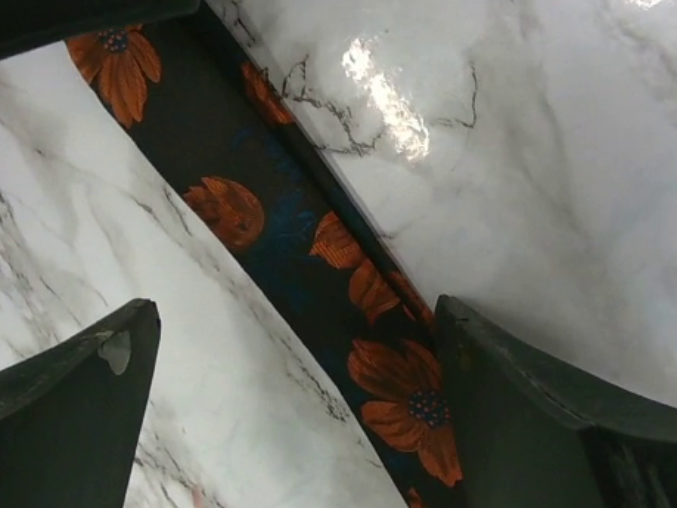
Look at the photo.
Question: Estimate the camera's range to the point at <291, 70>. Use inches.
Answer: about 6.1 inches

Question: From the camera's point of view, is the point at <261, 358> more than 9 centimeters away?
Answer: yes

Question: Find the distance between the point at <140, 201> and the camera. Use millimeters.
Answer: about 191 millimeters

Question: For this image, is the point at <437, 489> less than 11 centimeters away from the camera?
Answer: no

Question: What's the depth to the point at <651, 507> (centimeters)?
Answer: about 5.7 centimeters

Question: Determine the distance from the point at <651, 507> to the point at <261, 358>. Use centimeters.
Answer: about 14.1 centimeters

